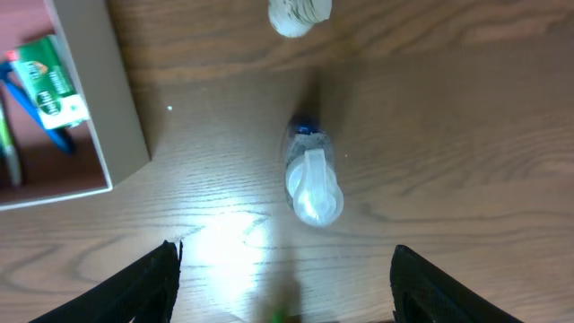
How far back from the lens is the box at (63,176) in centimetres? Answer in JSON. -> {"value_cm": 35.5}
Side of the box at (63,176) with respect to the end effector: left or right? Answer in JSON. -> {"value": "left"}
